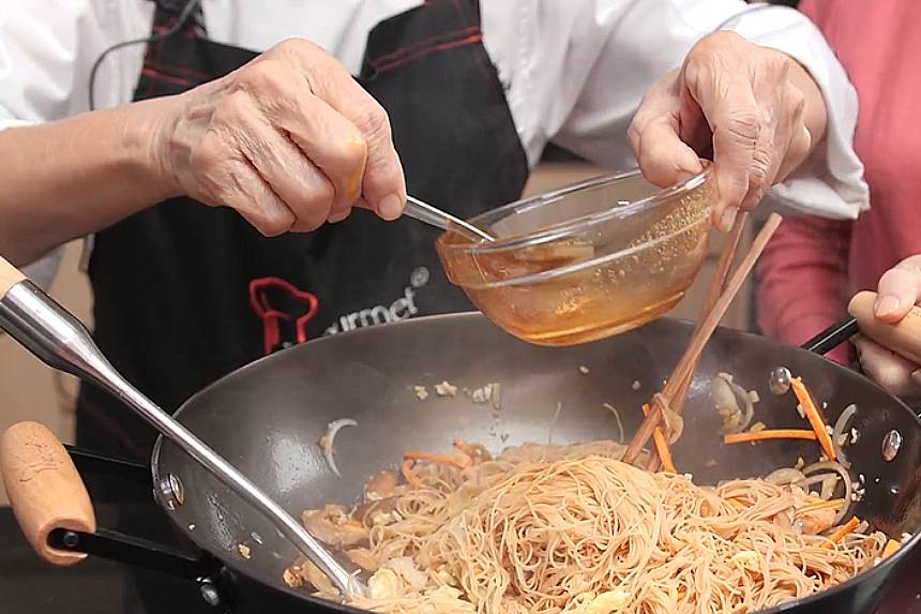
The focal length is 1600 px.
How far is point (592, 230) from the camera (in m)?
0.77
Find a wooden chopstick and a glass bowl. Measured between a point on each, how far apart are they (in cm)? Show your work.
Wooden chopstick: pixel (701, 337), depth ≈ 85.0 cm
Glass bowl: pixel (585, 257), depth ≈ 78.4 cm
Gap across the image ≈ 7.6 cm
Depth gap = 85.0 - 78.4 = 6.6 cm
Total distance = sqrt(gap across the image^2 + depth gap^2) = sqrt(7.6^2 + 6.6^2) = 10.1 cm
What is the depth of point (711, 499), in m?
0.81
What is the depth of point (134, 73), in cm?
93.5
